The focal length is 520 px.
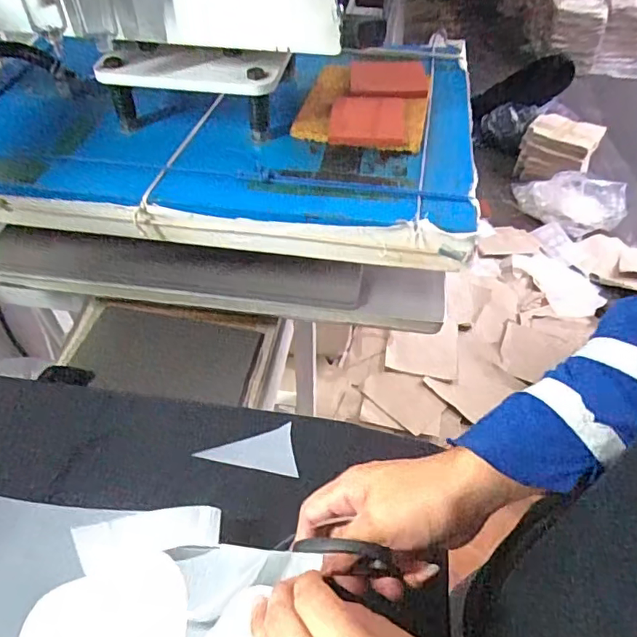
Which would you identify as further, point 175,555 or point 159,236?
point 159,236

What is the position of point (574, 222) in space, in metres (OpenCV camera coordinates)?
(1.069, -0.400, 2.170)

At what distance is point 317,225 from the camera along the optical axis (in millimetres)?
483

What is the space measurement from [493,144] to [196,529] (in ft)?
8.211

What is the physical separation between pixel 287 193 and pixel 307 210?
36 mm

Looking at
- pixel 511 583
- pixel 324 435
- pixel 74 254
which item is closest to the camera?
pixel 511 583

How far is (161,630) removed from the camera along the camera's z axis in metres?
0.354

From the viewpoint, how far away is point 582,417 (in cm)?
32.6

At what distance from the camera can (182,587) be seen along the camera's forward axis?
14.40 inches

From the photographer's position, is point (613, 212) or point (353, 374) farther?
point (613, 212)

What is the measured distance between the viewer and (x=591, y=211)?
2192 millimetres

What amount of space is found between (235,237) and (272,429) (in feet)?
0.622

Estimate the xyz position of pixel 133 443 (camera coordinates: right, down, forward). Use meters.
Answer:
(-0.161, 0.108, 0.451)

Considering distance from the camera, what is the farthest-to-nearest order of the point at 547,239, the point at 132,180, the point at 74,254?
the point at 547,239
the point at 74,254
the point at 132,180

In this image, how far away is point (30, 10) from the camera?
467mm

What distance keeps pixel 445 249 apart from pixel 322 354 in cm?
113.4

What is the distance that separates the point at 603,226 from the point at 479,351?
3.212ft

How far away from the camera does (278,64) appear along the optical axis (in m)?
0.511

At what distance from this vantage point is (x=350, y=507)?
0.347 m

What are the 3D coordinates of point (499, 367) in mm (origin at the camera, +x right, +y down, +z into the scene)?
(559, 151, 1600)

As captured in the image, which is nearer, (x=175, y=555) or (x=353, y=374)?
(x=175, y=555)

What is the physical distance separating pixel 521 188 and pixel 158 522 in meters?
2.299

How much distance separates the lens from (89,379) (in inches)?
23.93
